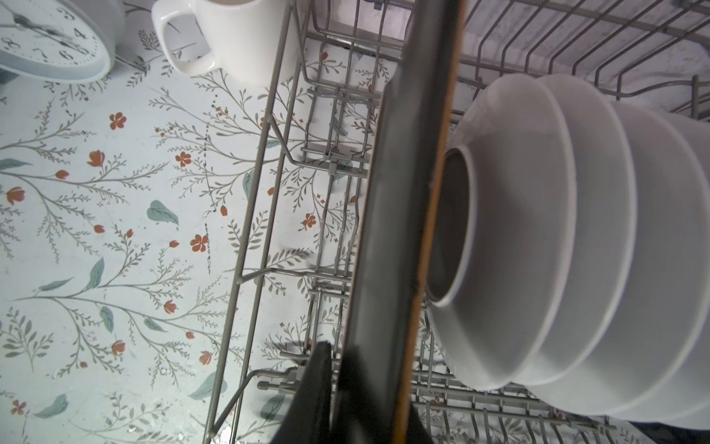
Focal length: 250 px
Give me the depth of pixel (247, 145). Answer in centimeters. 26.1 cm
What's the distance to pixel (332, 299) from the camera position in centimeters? 25.0 cm
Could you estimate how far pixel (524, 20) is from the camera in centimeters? 26.0 cm
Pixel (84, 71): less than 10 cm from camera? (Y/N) N
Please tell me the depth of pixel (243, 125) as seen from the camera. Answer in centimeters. 26.2 cm
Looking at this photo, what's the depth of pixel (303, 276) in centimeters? 25.1 cm
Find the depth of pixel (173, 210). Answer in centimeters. 24.7 cm
